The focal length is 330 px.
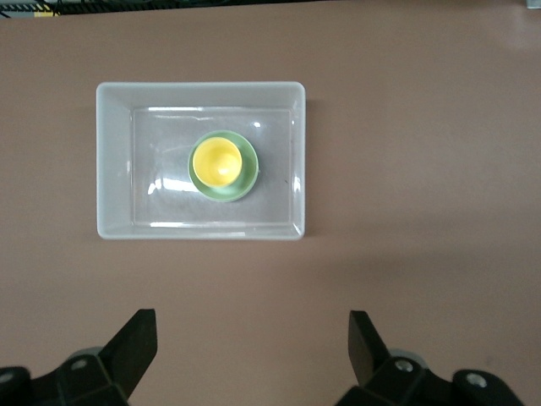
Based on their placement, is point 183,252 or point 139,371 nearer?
point 139,371

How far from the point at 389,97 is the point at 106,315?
66.1 centimetres

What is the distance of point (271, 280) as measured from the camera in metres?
0.61

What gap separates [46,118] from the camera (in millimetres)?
597

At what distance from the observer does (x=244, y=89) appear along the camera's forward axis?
514mm

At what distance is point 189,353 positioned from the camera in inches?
24.01

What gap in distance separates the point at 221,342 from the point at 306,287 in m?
0.19

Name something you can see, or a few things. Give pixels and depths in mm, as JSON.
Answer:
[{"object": "box", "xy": [114, 161], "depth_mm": 540}]

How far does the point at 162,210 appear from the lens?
0.60m

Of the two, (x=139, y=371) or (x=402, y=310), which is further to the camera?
(x=402, y=310)

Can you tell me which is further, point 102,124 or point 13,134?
point 13,134

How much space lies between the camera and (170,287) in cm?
60.6

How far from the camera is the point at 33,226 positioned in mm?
602

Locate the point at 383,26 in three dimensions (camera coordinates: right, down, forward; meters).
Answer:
(0.202, -0.329, 0.594)

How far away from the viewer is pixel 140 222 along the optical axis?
60.2cm

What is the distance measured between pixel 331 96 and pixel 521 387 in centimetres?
65.0

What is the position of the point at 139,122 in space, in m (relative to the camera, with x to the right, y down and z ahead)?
(-0.243, -0.154, 0.596)

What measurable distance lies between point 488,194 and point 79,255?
76.7cm
